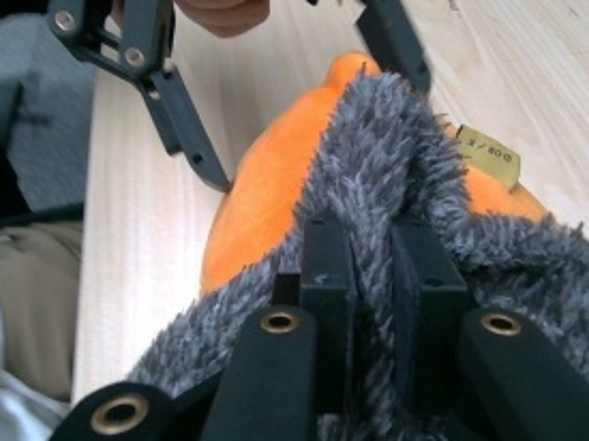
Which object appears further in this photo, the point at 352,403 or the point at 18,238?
the point at 18,238

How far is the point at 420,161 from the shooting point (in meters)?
0.089

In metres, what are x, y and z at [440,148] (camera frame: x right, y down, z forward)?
(0.028, -0.014, 0.089)

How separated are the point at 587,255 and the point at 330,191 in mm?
48

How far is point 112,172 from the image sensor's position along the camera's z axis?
10.79 inches

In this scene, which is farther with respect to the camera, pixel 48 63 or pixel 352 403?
pixel 48 63

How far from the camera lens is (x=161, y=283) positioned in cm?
23.2

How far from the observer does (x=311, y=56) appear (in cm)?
31.9

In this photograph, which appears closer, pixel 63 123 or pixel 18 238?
pixel 18 238

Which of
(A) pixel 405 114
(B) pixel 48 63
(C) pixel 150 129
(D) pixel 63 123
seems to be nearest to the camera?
(A) pixel 405 114

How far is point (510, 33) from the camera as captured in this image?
1.043ft

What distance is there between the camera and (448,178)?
0.293 feet

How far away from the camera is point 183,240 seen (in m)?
0.245

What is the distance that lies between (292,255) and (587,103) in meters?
0.270

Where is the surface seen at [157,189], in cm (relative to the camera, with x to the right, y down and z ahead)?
(-7.7, -1.8, 26.5)

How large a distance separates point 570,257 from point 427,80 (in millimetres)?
91

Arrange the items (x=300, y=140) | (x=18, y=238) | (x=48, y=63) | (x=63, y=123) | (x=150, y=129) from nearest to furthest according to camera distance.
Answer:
1. (x=300, y=140)
2. (x=150, y=129)
3. (x=18, y=238)
4. (x=63, y=123)
5. (x=48, y=63)

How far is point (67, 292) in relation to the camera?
321mm

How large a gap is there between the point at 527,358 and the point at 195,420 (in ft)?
0.143

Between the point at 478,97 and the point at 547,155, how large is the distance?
5.7 centimetres

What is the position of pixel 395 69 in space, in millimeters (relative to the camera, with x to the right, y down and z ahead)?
(35, -52, 159)

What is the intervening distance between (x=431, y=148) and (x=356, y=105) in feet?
0.055

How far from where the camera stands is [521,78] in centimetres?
29.2
